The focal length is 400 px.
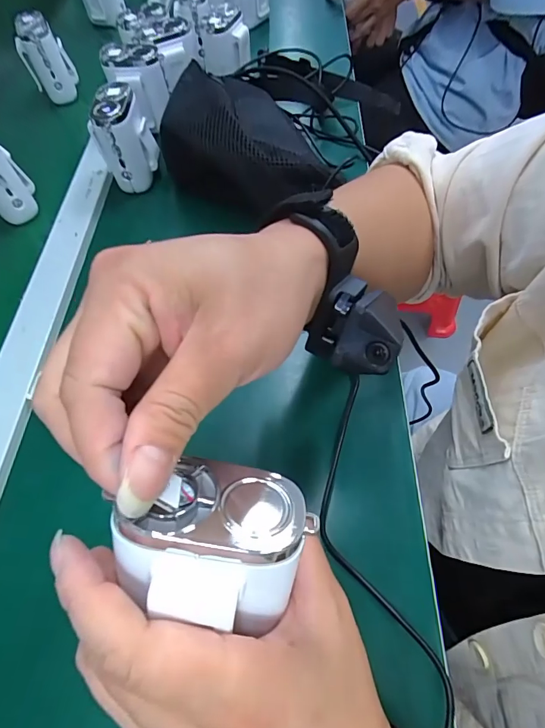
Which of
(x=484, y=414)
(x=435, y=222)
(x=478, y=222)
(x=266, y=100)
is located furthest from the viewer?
(x=266, y=100)

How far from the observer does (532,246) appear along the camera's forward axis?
216 millimetres

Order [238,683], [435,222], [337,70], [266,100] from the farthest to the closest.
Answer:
[337,70]
[266,100]
[435,222]
[238,683]

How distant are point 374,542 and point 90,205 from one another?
0.448 metres

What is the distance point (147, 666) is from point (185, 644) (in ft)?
0.037

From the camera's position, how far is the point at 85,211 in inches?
17.68

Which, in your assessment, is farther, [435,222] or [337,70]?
[337,70]

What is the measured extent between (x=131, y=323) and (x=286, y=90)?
441mm

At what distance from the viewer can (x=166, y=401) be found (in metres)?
0.129

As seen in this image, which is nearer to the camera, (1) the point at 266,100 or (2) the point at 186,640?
(2) the point at 186,640

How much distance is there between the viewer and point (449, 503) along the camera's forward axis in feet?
0.887

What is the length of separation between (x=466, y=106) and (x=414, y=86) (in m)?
0.113

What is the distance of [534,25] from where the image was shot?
62.6 centimetres

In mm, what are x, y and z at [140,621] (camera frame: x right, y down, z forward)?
(-40, 78, 123)

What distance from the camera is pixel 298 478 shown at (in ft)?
0.993

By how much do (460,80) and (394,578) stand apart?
2.576ft

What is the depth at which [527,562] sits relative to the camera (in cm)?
20.2

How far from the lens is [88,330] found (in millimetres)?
126

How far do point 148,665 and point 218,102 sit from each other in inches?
17.13

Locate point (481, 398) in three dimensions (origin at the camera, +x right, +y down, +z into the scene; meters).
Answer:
(0.116, 0.019, 0.222)

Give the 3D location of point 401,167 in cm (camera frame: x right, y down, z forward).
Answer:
(9.2, -13.9, 28.4)

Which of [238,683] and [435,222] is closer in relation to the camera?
[238,683]

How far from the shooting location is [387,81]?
2.554 feet
